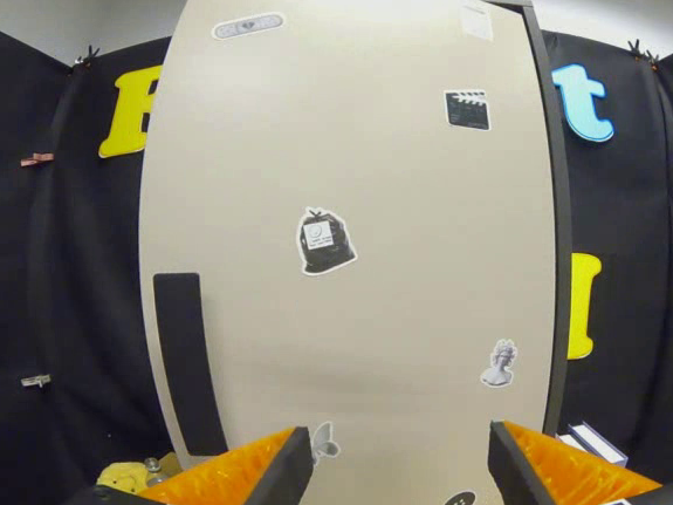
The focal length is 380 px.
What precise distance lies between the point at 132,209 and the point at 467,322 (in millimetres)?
858

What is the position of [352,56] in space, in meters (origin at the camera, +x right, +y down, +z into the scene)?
(0.007, -0.187, 0.282)

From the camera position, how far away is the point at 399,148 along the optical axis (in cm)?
28.9

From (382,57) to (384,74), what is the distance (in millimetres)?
20

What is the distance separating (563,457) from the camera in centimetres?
9.6

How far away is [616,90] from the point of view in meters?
0.75

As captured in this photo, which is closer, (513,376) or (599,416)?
(513,376)

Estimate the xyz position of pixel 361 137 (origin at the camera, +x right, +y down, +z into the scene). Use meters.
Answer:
(0.016, -0.102, 0.284)

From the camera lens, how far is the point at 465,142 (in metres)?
0.30

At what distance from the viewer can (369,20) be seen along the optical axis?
0.934 ft

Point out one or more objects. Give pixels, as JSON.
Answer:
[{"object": "shoe cabinet door", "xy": [357, 277]}, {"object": "dark handle strip", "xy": [189, 364]}]

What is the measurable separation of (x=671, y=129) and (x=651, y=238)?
378 mm

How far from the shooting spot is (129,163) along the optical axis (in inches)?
33.98

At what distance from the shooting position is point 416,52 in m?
0.29

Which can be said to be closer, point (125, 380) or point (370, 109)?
point (370, 109)

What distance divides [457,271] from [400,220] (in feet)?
0.22

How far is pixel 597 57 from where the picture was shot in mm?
761
